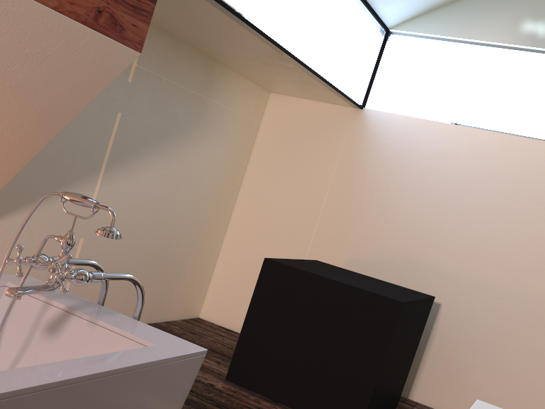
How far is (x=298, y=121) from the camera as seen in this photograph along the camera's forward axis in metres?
4.92

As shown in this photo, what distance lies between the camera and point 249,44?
3556 mm

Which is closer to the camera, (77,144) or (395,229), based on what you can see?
(77,144)

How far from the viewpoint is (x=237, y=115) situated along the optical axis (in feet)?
15.6

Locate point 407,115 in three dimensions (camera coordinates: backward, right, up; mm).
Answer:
(-4558, 979, 647)

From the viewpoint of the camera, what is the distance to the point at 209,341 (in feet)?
14.7

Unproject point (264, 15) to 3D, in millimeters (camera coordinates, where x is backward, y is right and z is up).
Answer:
(-3319, -43, 987)

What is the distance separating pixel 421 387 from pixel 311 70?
7.48ft

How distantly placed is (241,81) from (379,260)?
166cm

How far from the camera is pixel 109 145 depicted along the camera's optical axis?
3670 millimetres

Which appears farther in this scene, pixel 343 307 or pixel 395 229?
pixel 395 229

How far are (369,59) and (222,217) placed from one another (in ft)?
5.40

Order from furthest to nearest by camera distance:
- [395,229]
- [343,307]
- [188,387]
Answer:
[395,229] > [343,307] > [188,387]

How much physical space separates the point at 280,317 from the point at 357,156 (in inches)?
62.9

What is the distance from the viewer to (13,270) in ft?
10.9

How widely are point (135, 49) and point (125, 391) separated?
1461 millimetres

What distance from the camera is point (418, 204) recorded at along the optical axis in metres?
4.41

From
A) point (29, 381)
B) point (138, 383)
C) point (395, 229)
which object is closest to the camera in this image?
point (29, 381)

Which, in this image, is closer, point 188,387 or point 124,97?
point 188,387

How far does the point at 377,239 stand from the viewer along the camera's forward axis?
4515 millimetres

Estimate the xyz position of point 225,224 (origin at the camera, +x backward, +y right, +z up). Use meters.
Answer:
(-5.04, -0.38, -0.16)

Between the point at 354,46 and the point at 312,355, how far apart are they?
2170 millimetres

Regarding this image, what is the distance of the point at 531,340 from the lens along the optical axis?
3992 mm
